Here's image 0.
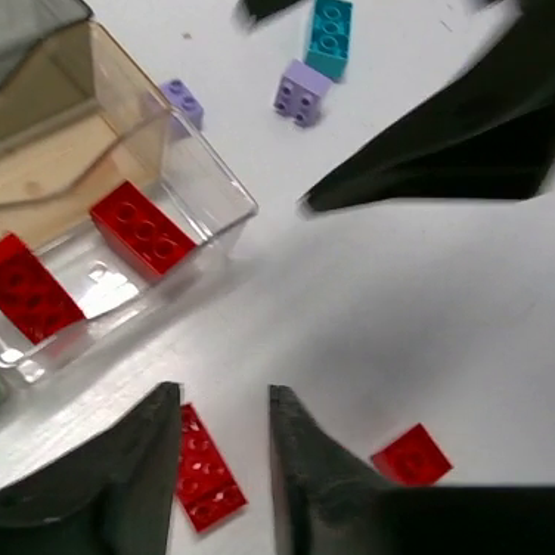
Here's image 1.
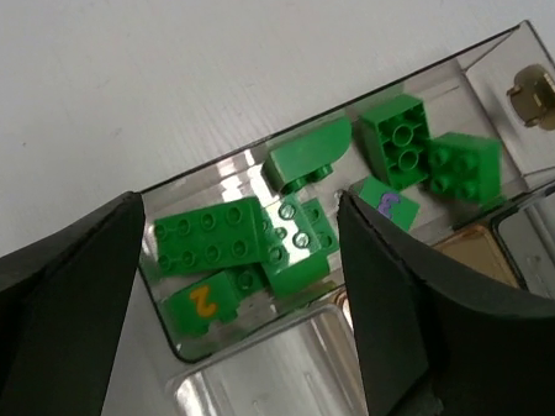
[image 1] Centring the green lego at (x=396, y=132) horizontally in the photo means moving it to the left.
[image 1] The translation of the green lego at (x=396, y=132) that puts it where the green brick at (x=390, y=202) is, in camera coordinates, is 0.9 cm to the left, 3.8 cm down and 2.0 cm back.
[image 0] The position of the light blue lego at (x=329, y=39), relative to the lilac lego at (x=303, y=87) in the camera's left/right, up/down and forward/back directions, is 2.4 cm to the right, 5.3 cm up and 3.5 cm forward.
